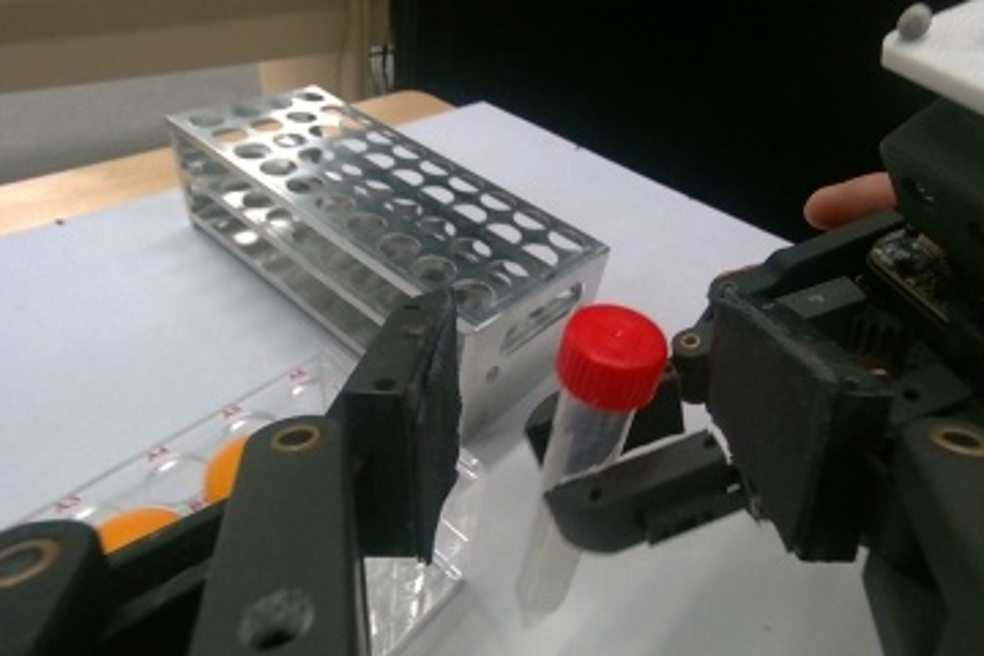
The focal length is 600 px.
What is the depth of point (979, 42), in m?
0.118
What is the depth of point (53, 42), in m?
1.243
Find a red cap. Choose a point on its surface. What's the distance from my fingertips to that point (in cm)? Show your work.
Where the fingertips would meet: pixel (577, 338), depth ~ 11.2 cm
Red cap: pixel (610, 359), depth ~ 11.1 cm
Ahead = object depth - fingertip depth = 11.1 - 11.2 = -0.1 cm
Right of the fingertips ~ 0.6 cm
Down from the fingertips ~ 0.4 cm
Straight-line distance = sqrt(ahead**2 + right**2 + down**2) = sqrt((-0.1)**2 + 0.6**2 + 0.4**2) = 0.7 cm
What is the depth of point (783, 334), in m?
0.083
